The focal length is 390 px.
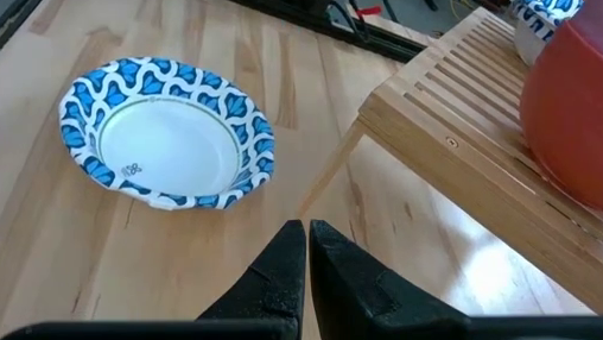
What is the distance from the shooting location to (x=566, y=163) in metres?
0.222

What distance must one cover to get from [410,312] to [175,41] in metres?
0.496

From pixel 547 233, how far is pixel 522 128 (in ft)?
0.219

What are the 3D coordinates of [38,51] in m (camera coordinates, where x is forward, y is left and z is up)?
(0.372, 0.266, 0.120)

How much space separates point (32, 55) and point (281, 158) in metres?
0.272

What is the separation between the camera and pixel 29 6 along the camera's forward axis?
412 millimetres

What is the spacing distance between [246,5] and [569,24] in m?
0.506

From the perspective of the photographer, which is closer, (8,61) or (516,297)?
(8,61)

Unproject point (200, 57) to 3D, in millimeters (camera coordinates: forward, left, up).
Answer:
(481, 129, 141)

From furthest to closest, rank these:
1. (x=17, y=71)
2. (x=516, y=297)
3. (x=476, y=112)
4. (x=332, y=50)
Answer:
(x=332, y=50) > (x=516, y=297) > (x=17, y=71) > (x=476, y=112)

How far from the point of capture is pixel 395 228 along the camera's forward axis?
422 millimetres

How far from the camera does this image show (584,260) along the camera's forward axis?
21.6 centimetres

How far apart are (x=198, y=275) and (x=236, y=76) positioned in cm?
28.2

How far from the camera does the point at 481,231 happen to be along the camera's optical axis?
0.484m

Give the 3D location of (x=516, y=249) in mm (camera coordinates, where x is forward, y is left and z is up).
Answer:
(230, -124, -46)

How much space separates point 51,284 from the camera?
0.239 m

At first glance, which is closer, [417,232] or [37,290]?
[37,290]

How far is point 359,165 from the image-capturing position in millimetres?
470

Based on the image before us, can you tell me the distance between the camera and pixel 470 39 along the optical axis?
1.320ft

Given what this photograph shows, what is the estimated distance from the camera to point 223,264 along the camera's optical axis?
299 mm

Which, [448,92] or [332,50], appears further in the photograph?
[332,50]

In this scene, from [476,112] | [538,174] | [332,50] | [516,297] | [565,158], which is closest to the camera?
[565,158]

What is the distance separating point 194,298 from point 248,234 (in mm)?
75
